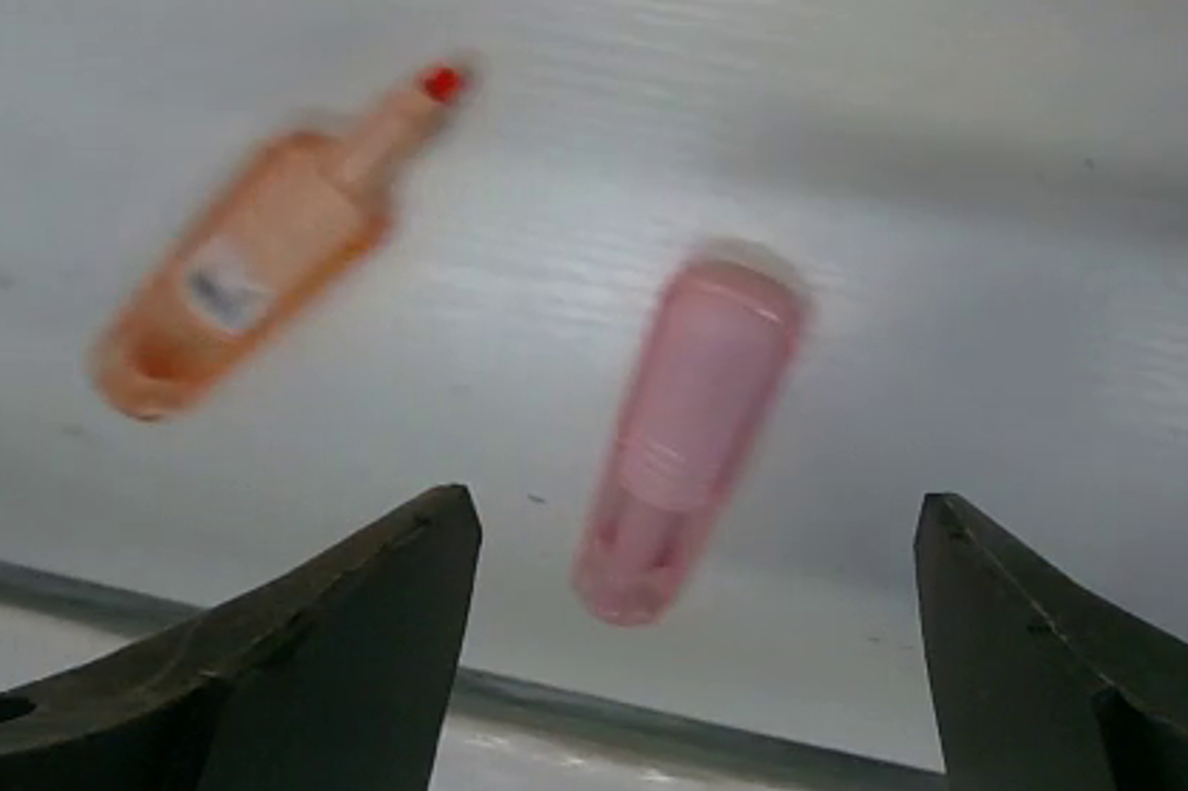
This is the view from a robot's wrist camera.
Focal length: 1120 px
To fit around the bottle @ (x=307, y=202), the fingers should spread 0.029 meters.
